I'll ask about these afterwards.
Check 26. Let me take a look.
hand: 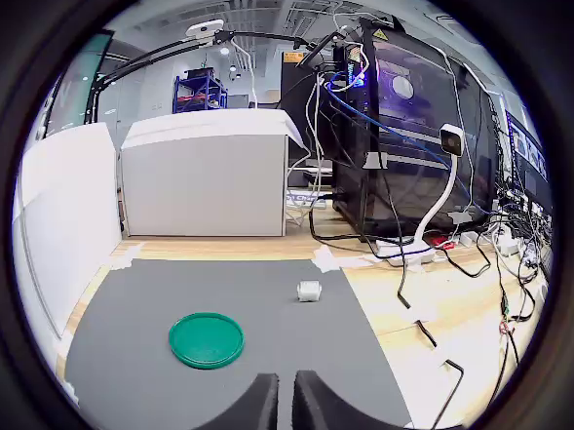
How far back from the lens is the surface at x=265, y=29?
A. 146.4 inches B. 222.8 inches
A. 146.4 inches
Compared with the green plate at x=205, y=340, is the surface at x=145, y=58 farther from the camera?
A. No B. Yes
B. Yes
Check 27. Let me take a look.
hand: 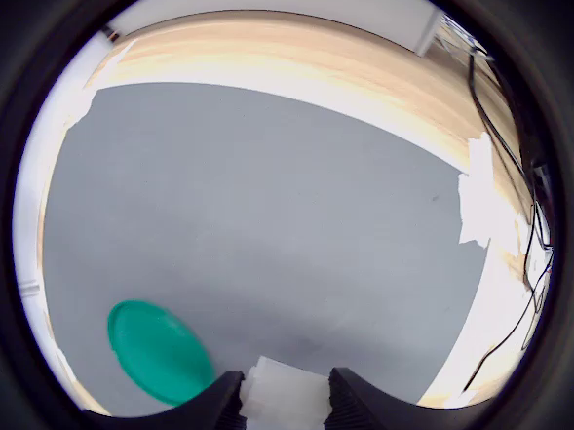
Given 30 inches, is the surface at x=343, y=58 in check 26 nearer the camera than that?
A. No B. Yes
B. Yes
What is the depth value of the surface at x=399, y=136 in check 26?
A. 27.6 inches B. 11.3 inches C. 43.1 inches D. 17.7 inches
D. 17.7 inches
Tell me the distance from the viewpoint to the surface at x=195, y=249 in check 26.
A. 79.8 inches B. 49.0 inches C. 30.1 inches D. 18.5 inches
D. 18.5 inches
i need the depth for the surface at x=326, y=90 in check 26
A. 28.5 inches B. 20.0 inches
B. 20.0 inches
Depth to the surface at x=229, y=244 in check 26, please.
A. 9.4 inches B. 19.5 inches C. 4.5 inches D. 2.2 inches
B. 19.5 inches
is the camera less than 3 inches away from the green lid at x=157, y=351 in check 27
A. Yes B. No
B. No
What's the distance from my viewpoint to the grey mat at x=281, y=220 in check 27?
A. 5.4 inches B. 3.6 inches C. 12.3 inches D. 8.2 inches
A. 5.4 inches
